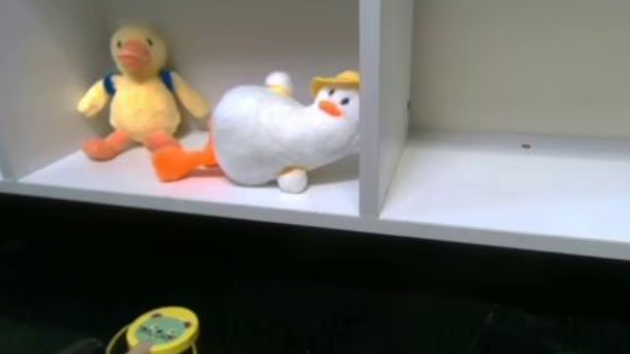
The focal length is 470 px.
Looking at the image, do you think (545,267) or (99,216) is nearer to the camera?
(545,267)

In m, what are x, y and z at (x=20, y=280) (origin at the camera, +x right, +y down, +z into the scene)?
(-0.267, 0.094, 0.425)

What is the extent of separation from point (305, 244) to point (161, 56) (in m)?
0.229

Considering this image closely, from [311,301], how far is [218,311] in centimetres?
7.4

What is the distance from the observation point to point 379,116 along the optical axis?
29.9 cm

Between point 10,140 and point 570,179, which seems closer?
point 570,179

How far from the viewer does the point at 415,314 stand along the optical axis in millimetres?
354

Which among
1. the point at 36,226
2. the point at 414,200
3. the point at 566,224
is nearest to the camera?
the point at 566,224

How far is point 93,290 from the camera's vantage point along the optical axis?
15.91 inches

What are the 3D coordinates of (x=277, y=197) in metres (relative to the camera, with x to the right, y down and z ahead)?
(-0.028, 0.016, 0.353)

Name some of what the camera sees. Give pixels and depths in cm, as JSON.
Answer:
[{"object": "white goose", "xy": [280, 132], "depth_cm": 34.3}, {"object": "plush duck", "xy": [137, 92], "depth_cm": 45.3}]

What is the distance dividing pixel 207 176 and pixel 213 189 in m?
0.025

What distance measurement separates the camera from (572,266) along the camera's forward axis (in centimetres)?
39.3

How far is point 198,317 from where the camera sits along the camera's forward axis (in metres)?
0.363

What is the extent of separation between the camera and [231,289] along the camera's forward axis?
0.396 metres

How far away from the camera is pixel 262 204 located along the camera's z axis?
34.5cm

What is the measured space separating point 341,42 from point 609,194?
26.5cm

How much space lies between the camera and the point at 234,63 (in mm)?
487
